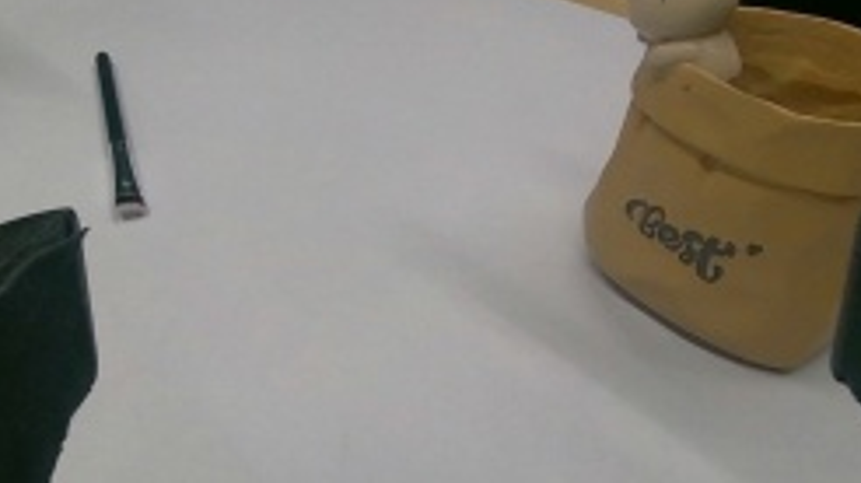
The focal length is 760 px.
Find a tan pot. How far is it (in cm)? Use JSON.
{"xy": [771, 225], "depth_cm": 18.7}
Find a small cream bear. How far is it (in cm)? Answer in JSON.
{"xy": [687, 1], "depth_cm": 18.7}
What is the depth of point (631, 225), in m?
0.219
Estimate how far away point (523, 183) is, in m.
0.294
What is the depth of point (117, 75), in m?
0.369
